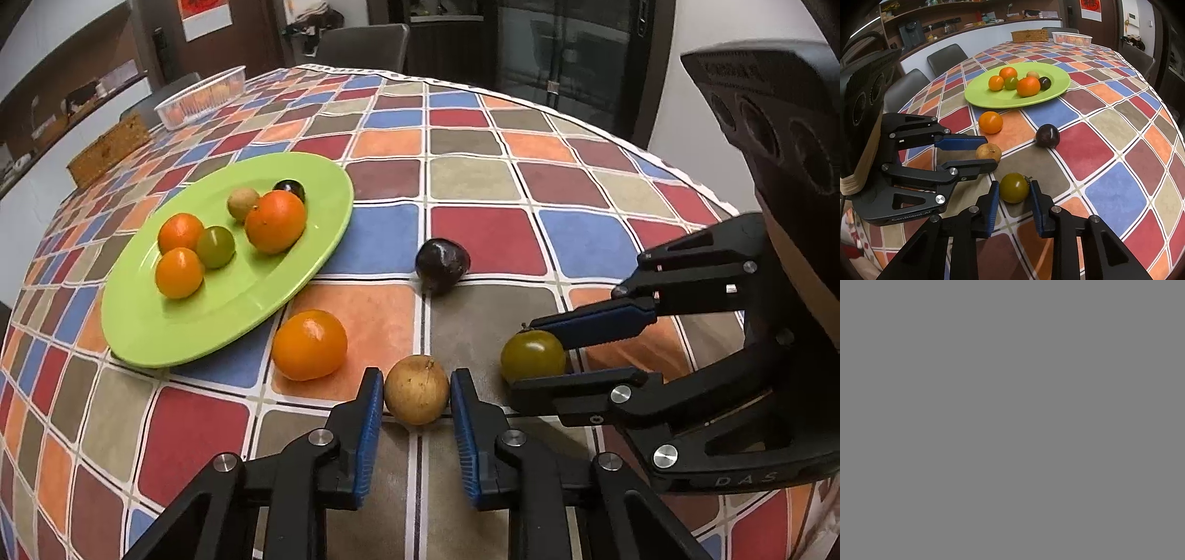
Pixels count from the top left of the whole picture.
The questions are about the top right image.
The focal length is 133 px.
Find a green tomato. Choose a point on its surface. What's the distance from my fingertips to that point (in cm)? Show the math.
Where the fingertips would meet: at (1015, 184), depth ≈ 12.9 cm
Green tomato: at (1014, 187), depth ≈ 11.0 cm
Forward = object depth - fingertip depth = 11.0 - 12.9 = -1.9 cm
Right of the fingertips ≈ -0.1 cm
Down from the fingertips ≈ -0.3 cm
Total distance = √(forward² + right² + down²) = √((-1.9)² + (-0.1)² + (-0.3)²) = 1.9 cm
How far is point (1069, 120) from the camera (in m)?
0.177
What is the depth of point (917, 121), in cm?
11.6
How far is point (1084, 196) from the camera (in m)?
0.112
